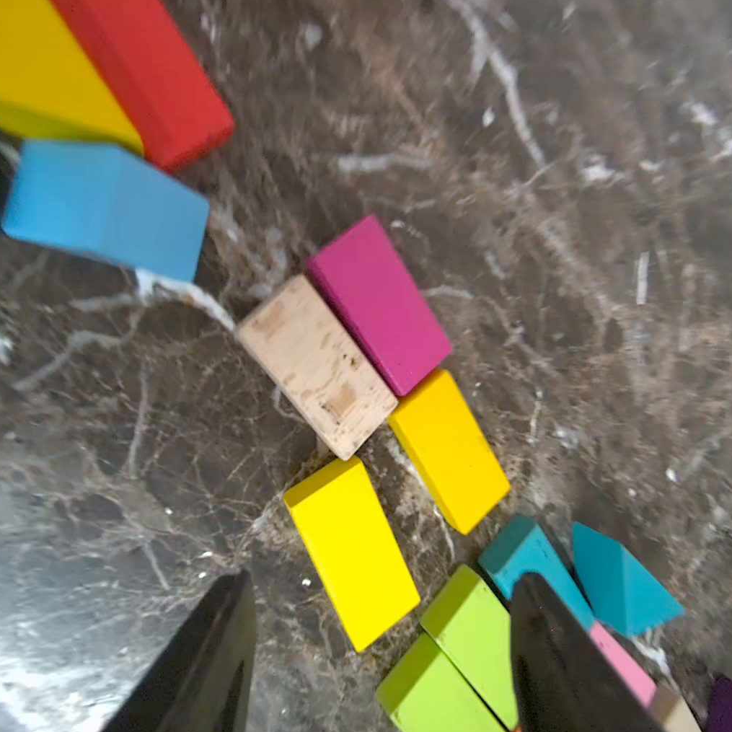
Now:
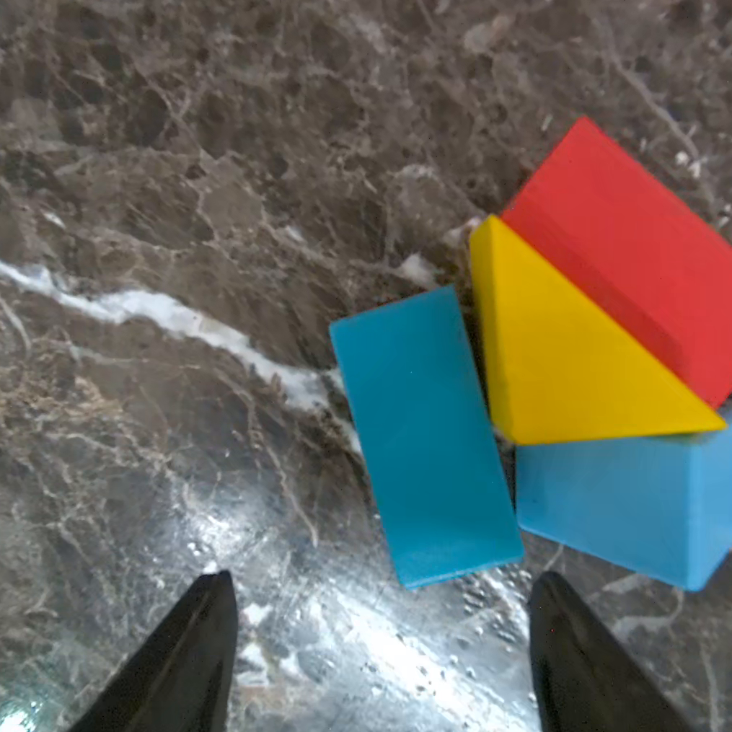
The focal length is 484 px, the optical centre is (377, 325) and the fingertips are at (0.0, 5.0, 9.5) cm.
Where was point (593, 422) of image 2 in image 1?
[39, 99]
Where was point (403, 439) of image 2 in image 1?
out of view
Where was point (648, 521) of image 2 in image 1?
[84, 207]
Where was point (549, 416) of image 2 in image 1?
[2, 80]
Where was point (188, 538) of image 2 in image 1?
out of view
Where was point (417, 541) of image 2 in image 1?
out of view
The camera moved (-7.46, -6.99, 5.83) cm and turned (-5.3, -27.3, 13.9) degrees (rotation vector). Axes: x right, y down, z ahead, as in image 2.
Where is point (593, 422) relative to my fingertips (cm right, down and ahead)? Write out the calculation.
In image 1: (39, 99)
Lens distortion: small
Without the rotation = (39, 99) rotated by (5.3, 27.3, -13.9) degrees = (265, 143)
Parallax in x = 265 - 593 = -328 px
Pixels from centre = 265 - 377 = -112 px
Depth = (focal length · move right - pixels from centre · move ahead) / parallax = (484 · (-7.46) - (-112) · 5.83) / (-328) = (-3610.64 - (-652.96)) / (-328) = -2957.68 / (-328) = 9.0 cm
Right of the camera = (x - centre x) · depth / focal length = (593 - 377) · 9.0 / 484 = 4.0 cm
Down from the camera = (y - centre y) · depth / focal length = (422 - 325) · 9.0 / 484 = 1.8 cm
Offset = (right, down, depth) - fingertips = (4.0, 1.8, 9.0) - (0.0, 5.0, 9.5) = (4.0, -3.2, -0.5) cm
Would closing now pinch that exact spot? no
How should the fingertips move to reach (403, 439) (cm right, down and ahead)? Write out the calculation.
In image 1: out of view, so can't triangulate
Depth by eye ≈ 10.8 cm
Right of the camera = (x - centre x) · depth / focal length = (403 - 377) · 10.8 / 484 = 0.6 cm
Down from the camera = (y - centre y) · depth / focal length = (439 - 325) · 10.8 / 484 = 2.5 cm
Offset = (right, down, depth) - fingertips = (0.6, 2.5, 10.8) - (0.0, 5.0, 9.5) = (0.6, -2.5, 1.3) cm
Would closing now pinch that exact spot? no
